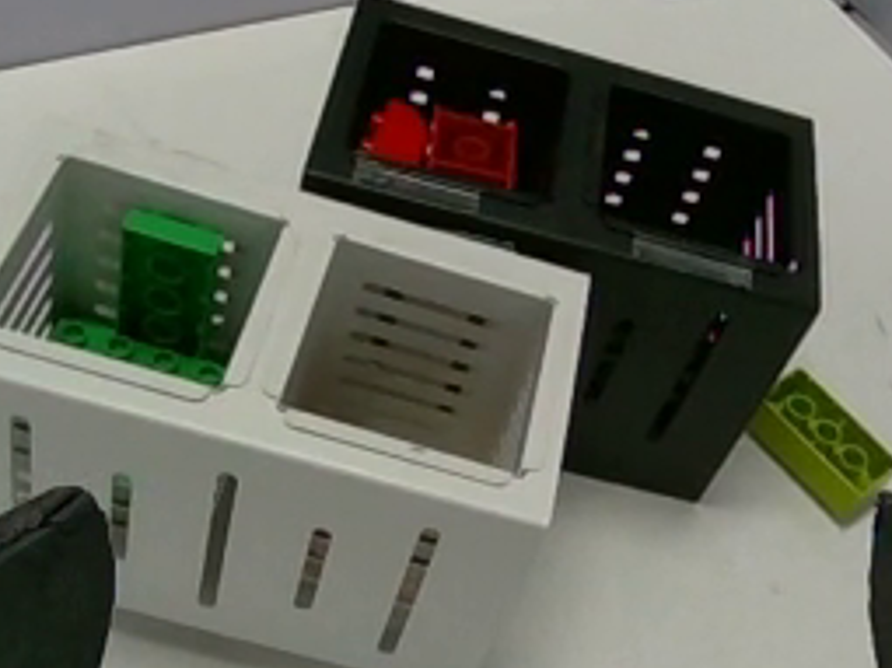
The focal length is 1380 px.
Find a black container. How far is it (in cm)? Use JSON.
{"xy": [673, 190], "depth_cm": 57.9}
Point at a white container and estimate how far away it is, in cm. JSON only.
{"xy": [337, 505], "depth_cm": 40.7}
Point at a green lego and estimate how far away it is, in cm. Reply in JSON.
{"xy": [806, 428], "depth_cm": 60.4}
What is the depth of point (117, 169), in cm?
44.4
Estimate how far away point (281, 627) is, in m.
0.466
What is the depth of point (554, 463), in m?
0.415
